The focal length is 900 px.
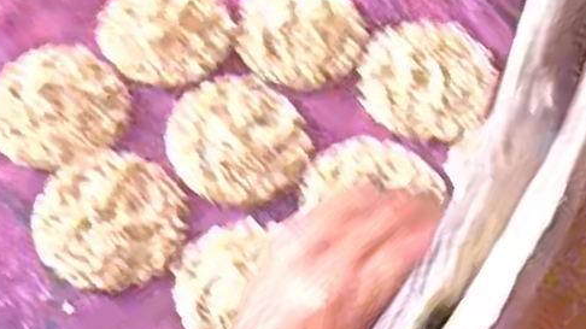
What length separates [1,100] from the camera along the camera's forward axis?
19.71 inches

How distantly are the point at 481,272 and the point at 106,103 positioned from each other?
0.332 metres

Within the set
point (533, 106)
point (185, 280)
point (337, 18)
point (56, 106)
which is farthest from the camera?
point (337, 18)

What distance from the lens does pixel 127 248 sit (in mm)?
463

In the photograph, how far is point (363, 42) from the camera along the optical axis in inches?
21.38

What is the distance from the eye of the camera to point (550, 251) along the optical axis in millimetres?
211

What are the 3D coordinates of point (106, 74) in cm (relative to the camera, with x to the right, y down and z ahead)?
(-10.8, -5.3, 52.2)

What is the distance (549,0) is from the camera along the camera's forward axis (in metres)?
0.223

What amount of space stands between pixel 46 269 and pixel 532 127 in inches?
12.27

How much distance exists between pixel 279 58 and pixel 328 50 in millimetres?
30

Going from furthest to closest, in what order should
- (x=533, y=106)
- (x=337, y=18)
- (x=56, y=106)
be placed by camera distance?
1. (x=337, y=18)
2. (x=56, y=106)
3. (x=533, y=106)

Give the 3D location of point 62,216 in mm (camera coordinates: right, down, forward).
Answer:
(-121, 27, 467)

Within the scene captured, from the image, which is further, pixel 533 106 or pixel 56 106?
pixel 56 106

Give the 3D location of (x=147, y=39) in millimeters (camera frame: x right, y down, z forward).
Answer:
(-86, -74, 535)

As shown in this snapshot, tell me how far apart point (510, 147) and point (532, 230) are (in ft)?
0.073

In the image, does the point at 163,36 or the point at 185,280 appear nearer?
the point at 185,280

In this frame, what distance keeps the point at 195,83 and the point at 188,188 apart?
71mm

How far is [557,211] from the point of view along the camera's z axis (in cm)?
21.1

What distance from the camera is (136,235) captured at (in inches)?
18.38

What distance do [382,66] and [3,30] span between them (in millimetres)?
227

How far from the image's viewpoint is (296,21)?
54.1 cm

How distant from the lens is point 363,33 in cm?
54.8

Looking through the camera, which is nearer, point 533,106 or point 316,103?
point 533,106
